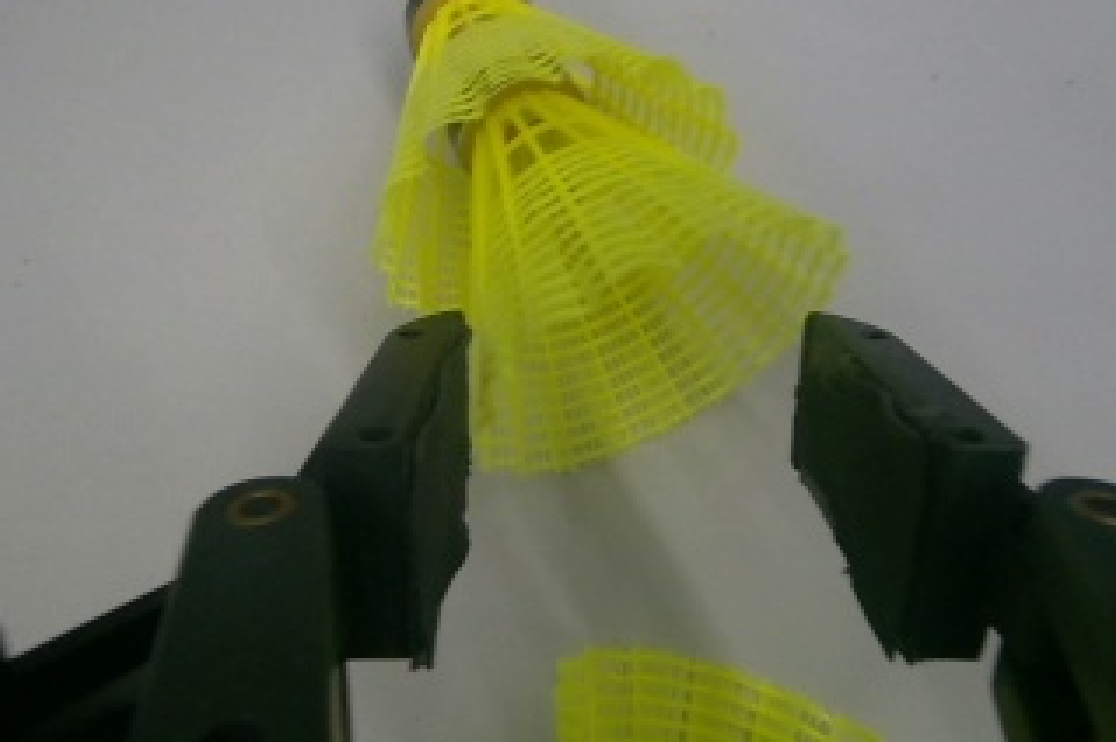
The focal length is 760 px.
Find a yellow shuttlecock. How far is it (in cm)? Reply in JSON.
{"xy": [617, 236], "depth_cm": 12.3}
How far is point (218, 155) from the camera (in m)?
0.164
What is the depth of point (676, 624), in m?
0.139
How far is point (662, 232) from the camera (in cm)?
12.5
